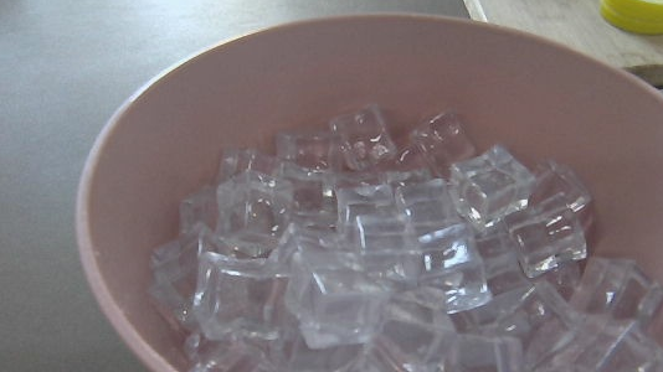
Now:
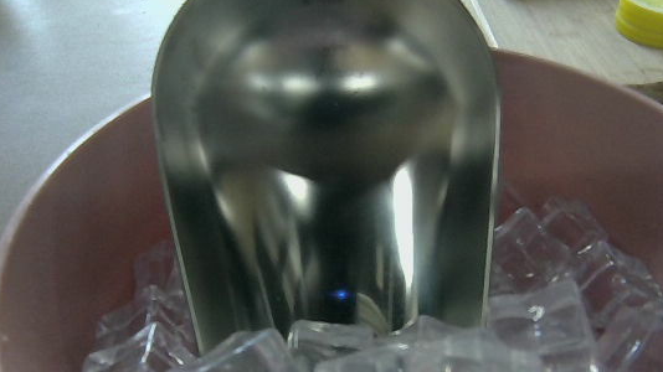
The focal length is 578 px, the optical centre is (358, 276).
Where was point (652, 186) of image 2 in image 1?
[633, 155]
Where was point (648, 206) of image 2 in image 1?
[629, 173]
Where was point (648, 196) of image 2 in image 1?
[630, 164]
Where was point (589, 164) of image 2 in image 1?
[578, 135]
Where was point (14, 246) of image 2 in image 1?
[89, 187]
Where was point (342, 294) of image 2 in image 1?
moved
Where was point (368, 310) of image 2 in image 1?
moved
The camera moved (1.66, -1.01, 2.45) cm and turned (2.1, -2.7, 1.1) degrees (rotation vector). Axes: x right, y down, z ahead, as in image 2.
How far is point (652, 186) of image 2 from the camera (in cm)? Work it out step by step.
In image 1: (633, 155)
Lens distortion: small
With the camera's turn undone = (633, 155) rotated by (-2.1, 2.7, -1.1) degrees = (663, 169)
Shift in y = 169 - 186 = -17 px
Pixels from centre = 169 - 276 = -107 px
Depth = (focal length * move down - pixels from centre * move ahead) / shift = (578 * (-1.01) - (-107) * 2.45) / (-17) = (-583.78 - (-262.15)) / (-17) = -321.63 / (-17) = 18.9 cm
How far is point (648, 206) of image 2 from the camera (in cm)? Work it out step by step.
In image 1: (629, 173)
Lens distortion: small
With the camera's turn undone = (629, 173) rotated by (-2.1, 2.7, -1.1) degrees = (659, 187)
Shift in y = 187 - 206 = -19 px
Pixels from centre = 187 - 276 = -89 px
Depth = (focal length * move down - pixels from centre * move ahead) / shift = (578 * (-1.01) - (-89) * 2.45) / (-19) = (-583.78 - (-218.05)) / (-19) = -365.73 / (-19) = 19.2 cm
